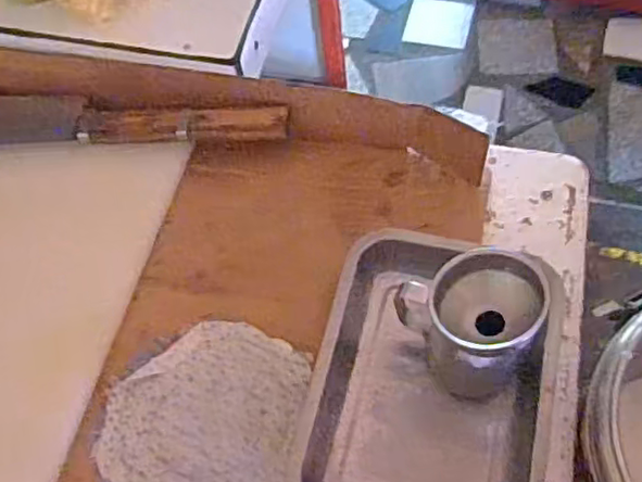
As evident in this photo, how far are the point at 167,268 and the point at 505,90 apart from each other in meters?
1.338

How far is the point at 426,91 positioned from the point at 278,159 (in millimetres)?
1324

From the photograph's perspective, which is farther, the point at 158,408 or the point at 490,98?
the point at 490,98

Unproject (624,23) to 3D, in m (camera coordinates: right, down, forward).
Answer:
(0.845, -0.602, 1.843)

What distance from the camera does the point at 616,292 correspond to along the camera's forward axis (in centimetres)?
145.8

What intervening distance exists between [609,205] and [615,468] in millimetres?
1196

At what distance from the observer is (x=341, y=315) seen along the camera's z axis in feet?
1.820

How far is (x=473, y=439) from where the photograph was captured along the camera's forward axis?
0.528m

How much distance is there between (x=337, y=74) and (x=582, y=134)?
856 millimetres

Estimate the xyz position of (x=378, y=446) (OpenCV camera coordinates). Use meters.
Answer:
(0.048, 0.168, 0.534)

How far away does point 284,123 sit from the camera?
67.8cm

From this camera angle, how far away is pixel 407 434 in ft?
1.759

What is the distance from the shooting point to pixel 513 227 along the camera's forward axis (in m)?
0.636

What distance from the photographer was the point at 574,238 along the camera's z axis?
0.630 metres

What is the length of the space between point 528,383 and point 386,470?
0.440 ft

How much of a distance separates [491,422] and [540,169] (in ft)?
0.897

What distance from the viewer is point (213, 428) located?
0.548 metres

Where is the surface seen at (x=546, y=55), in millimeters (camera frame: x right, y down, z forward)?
(599, -485, 1763)

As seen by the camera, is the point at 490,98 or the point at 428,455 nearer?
the point at 428,455

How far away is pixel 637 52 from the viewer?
1.826 meters

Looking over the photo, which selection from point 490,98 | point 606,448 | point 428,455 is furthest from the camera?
point 490,98

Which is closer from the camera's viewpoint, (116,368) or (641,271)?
(116,368)

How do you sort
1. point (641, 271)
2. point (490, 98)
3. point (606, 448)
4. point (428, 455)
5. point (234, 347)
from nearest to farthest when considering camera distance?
point (606, 448), point (428, 455), point (234, 347), point (641, 271), point (490, 98)
